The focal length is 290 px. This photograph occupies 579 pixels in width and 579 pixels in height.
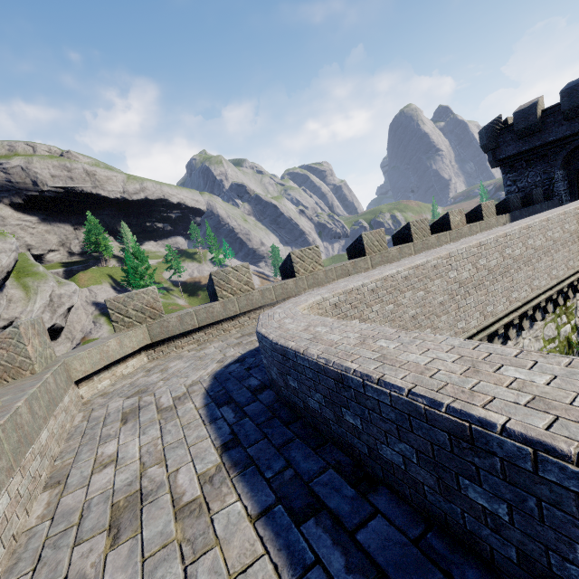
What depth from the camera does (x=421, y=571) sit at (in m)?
1.80

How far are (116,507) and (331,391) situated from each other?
8.41 feet

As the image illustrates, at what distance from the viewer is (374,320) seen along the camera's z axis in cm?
674

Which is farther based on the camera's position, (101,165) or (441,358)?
(101,165)

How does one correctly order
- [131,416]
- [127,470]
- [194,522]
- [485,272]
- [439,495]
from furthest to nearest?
[485,272] > [131,416] > [127,470] > [194,522] > [439,495]

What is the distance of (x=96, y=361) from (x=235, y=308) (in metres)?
3.94

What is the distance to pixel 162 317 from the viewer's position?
8641mm

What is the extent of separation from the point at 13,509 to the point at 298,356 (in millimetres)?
3277

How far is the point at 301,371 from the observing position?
327 centimetres

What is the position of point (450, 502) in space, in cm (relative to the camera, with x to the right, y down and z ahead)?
(103, 136, 185)

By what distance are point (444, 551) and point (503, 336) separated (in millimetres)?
10695

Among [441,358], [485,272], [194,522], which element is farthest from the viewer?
[485,272]

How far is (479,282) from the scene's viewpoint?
28.6 ft

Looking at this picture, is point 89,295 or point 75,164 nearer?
point 89,295

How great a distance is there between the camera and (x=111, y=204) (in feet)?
235

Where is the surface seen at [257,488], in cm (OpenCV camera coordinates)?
(-31, 191, 278)

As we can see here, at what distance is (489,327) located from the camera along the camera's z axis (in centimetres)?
925

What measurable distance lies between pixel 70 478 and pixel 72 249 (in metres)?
82.1

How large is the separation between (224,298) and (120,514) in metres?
6.92

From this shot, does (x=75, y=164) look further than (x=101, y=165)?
No

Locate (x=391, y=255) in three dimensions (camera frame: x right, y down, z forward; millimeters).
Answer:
(4403, -1468, 12523)

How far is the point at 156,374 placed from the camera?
22.7 ft

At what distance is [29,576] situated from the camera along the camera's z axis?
96.7 inches
